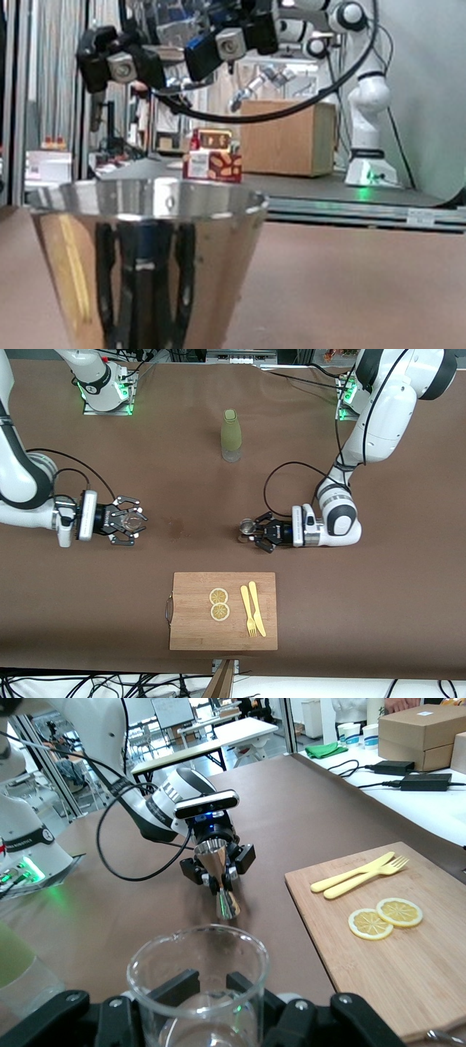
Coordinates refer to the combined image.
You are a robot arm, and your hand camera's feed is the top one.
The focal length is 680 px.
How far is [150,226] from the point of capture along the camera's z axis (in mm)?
106

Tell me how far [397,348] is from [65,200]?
0.515 m

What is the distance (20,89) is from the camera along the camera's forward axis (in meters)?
1.340

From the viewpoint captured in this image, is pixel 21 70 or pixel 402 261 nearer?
pixel 402 261

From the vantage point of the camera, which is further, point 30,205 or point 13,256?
point 13,256

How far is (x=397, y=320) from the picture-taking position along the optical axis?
2.269 ft

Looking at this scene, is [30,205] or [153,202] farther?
[153,202]

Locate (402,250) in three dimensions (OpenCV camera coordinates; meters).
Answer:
(0.288, 0.131, 1.168)

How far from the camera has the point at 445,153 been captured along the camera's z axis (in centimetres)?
234.3

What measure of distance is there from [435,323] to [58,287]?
2.067 ft

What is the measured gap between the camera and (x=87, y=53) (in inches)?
20.89

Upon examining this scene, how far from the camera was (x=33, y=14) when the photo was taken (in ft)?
4.482

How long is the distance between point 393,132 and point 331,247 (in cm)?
171.1

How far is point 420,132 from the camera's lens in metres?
2.624

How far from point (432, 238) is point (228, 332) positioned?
846 millimetres

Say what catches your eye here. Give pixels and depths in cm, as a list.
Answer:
- jigger [150,294]: 10.8 cm

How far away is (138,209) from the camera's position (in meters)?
0.145

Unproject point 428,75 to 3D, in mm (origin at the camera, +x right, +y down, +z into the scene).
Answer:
(730, -371, 2587)
